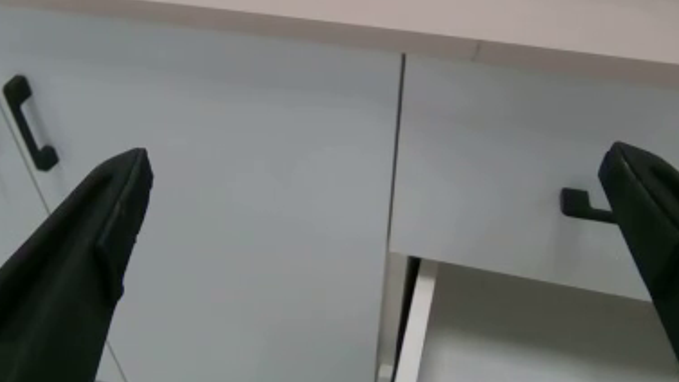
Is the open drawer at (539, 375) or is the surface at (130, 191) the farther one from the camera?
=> Looks like the open drawer at (539, 375).
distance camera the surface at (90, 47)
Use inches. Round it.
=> About 20in from the camera.
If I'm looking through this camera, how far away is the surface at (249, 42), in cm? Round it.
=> Somewhere near 45cm.
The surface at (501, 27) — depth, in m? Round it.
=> I'd say 0.41m.
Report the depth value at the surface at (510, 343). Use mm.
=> Roughly 692mm from the viewpoint.
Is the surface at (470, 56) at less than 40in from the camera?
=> Yes.
